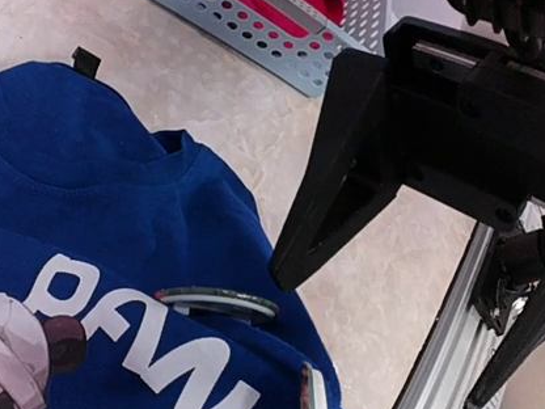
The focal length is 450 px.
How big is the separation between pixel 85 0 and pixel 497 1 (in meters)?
0.291

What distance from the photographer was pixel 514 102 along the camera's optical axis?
0.118 metres

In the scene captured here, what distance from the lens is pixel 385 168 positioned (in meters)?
0.164

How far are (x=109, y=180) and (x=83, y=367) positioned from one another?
0.391 ft

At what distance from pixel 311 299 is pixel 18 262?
0.707 feet

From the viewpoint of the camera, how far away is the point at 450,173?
16.6cm

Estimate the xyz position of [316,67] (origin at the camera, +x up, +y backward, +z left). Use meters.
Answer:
(0.112, -0.363, -0.035)

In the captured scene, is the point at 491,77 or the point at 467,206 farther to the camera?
the point at 467,206

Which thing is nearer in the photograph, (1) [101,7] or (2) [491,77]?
(2) [491,77]

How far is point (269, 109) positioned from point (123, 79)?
0.123 meters

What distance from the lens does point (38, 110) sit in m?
0.229

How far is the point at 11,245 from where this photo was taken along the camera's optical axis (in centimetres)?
17.7

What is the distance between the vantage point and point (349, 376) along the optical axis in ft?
1.074

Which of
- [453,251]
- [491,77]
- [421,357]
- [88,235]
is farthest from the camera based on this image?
[453,251]

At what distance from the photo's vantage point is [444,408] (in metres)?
0.381

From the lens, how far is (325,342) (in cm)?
32.6

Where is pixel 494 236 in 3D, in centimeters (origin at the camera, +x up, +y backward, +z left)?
(-3.7, -51.6, -27.3)

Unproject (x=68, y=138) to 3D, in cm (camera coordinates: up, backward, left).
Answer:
(3.7, -23.5, 11.3)

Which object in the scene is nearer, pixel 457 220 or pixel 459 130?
pixel 459 130

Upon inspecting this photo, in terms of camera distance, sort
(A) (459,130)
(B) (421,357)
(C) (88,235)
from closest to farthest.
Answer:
(A) (459,130) < (C) (88,235) < (B) (421,357)

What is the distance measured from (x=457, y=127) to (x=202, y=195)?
16.1cm

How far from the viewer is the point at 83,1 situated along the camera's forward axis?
29.2 cm

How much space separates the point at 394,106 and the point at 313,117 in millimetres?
250
